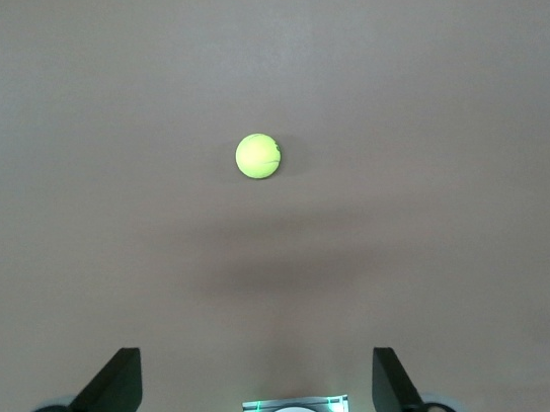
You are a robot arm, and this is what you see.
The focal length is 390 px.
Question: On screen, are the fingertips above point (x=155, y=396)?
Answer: Yes

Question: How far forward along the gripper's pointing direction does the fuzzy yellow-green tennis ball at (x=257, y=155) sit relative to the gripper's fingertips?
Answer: Approx. 421 millimeters

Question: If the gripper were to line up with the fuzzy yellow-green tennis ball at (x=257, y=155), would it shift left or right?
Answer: Left

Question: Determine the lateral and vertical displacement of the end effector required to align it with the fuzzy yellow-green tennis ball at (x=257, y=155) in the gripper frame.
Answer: Left 27 millimeters, up 100 millimeters

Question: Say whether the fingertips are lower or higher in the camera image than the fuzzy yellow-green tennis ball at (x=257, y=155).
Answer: Lower

